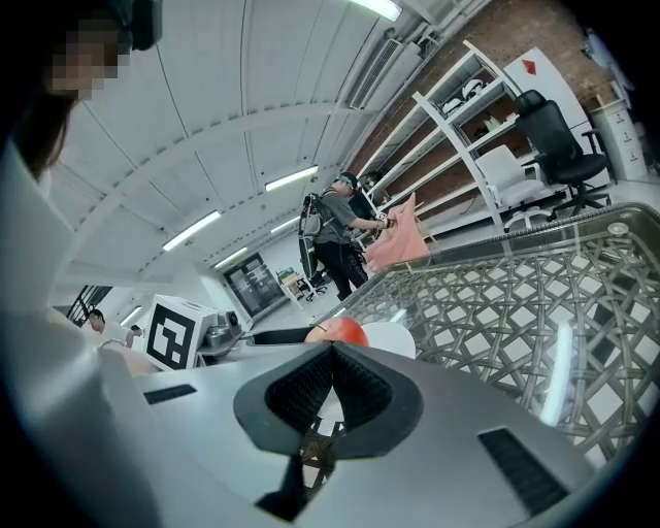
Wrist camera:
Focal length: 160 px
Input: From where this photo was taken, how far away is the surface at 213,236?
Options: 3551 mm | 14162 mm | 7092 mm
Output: 3551 mm
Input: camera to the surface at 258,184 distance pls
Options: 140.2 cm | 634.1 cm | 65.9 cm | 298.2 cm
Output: 298.2 cm
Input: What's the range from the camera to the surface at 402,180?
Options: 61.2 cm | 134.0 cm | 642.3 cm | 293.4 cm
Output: 293.4 cm
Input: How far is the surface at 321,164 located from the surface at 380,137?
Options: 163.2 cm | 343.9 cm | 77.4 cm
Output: 163.2 cm
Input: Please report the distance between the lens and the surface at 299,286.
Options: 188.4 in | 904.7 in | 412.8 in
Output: 188.4 in
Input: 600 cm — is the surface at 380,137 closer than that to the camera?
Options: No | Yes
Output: Yes
